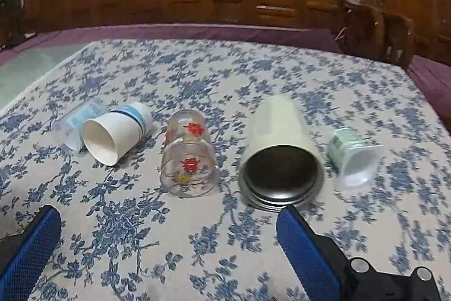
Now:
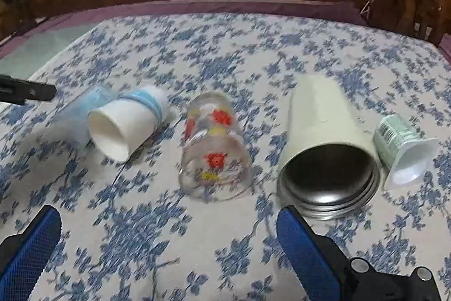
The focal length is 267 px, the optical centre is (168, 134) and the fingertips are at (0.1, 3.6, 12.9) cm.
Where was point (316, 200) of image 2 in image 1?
[271, 196]
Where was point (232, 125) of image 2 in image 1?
[204, 135]
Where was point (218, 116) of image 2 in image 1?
[192, 128]
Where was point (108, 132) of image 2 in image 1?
[101, 139]
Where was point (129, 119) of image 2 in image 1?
[119, 129]
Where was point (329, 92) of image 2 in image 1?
[285, 109]
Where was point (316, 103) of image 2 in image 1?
[271, 117]
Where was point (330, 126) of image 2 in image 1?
[281, 135]
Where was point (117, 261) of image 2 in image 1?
[107, 244]
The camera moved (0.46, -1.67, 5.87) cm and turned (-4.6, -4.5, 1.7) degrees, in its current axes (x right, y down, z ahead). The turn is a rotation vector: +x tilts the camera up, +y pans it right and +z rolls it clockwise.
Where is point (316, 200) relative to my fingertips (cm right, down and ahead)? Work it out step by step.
In image 1: (271, 196)
Lens distortion: too large to triangulate
Depth by eye ≈ 21.1 cm
Right of the camera ≈ 13.5 cm
Down from the camera ≈ 6.0 cm
From the fingertips = (right, down, depth) − fingertips = (13.5, 6.0, 21.1) − (0.1, 3.6, 12.9) = (13.4, 2.4, 8.2) cm
Between the fingers? no
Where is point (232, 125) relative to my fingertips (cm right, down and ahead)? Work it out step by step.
In image 1: (204, 135)
Lens distortion: small
Corrected for the turn = (204, 135) rotated by (4.6, 4.5, -1.7) degrees = (225, 112)
Parallax in y = 112 − 125 = -13 px
Pixels from centre = 112 − 134 = -22 px
Depth = (focal length × move down − pixels from centre × move ahead) ÷ parallax = (267 × (-1.67) − (-22) × 5.87) ÷ (-13) = (-445.89 − (-129.14)) ÷ (-13) = -316.75 ÷ (-13) = 24.4 cm
Right of the camera ≈ 6.0 cm
Down from the camera ≈ -0.9 cm
From the fingertips = (right, down, depth) − fingertips = (6.0, -0.9, 24.4) − (0.1, 3.6, 12.9) = (5.9, -4.5, 11.5) cm
Between the fingers? no
